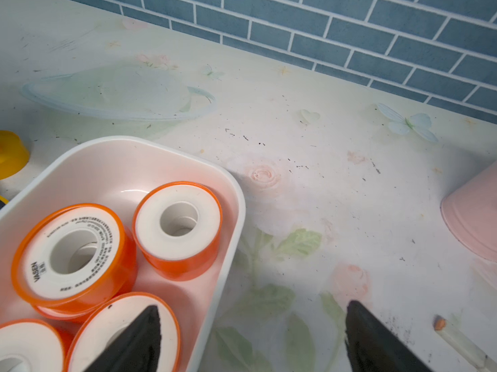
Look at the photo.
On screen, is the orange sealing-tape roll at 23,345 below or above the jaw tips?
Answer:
Below
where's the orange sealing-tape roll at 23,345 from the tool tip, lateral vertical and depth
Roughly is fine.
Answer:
Left 15 centimeters / down 7 centimeters / forward 3 centimeters
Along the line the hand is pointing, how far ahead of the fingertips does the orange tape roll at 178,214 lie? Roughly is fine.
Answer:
~12 centimeters
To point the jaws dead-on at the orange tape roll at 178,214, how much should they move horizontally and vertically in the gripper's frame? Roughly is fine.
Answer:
Left 7 centimeters / down 3 centimeters
